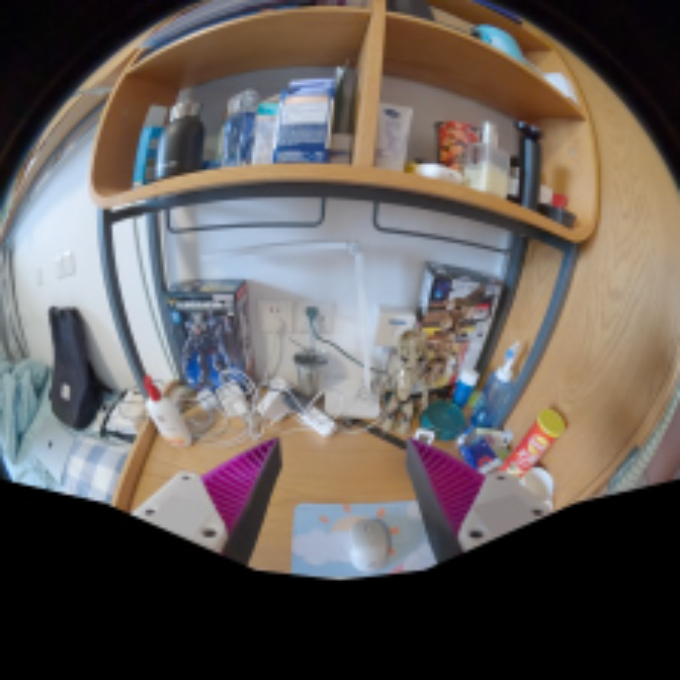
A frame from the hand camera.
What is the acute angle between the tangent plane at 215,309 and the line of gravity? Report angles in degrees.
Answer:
~1 deg
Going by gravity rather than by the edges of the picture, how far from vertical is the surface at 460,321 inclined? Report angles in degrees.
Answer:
~0 deg
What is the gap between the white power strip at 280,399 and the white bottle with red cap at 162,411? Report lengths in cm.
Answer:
~17.4 cm
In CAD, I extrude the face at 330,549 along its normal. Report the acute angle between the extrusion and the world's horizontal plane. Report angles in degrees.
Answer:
~89 deg
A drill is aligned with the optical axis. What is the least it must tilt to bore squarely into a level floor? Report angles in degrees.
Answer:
~57 deg
